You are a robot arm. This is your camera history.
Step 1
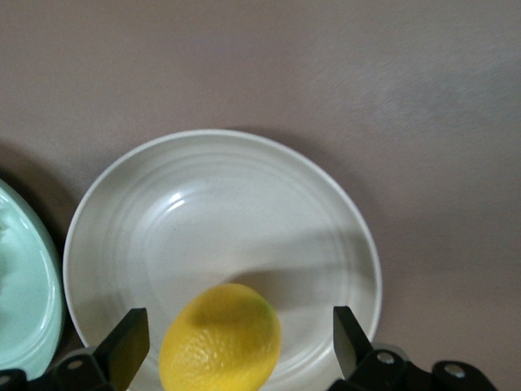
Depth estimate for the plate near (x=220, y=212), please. About 8.0 inches.
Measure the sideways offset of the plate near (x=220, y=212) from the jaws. Close to 0.6 inches left.
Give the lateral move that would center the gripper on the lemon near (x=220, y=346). 0.4 inches left or so.
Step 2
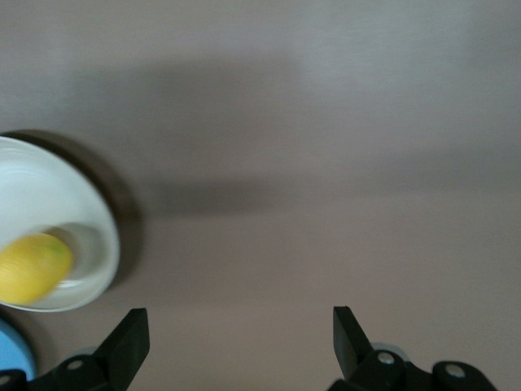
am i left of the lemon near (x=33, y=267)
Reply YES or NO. NO.
